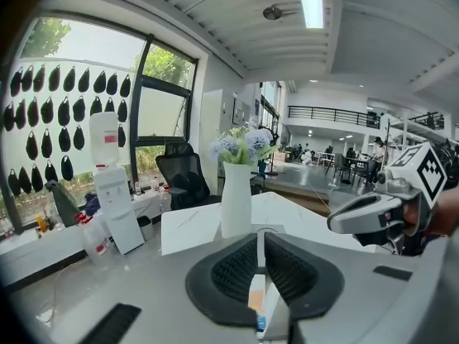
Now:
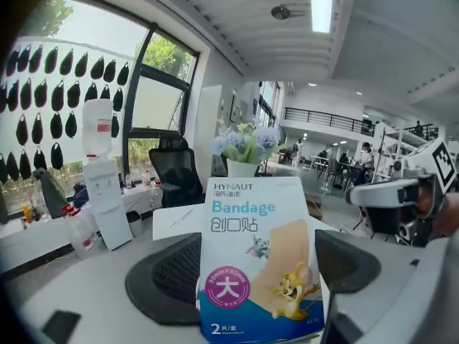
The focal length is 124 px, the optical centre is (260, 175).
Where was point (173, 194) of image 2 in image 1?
[181, 198]
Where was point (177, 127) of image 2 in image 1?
[182, 133]
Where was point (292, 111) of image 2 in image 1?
[295, 108]
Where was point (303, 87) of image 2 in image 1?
[304, 84]
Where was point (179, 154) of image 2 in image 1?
[185, 159]
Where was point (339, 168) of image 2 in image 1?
[346, 163]
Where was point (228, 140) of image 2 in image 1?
[222, 144]
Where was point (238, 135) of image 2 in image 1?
[231, 139]
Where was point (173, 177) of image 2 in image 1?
[180, 181]
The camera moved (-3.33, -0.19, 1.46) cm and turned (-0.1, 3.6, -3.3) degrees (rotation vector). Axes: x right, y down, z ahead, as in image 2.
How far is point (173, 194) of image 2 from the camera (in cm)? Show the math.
Same point in image 1: (181, 198)
Lens distortion: too large to triangulate
Depth ≈ 112.1 cm
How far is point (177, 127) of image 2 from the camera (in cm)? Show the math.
Same point in image 1: (182, 133)
Lens distortion: too large to triangulate
Depth ≈ 182.0 cm
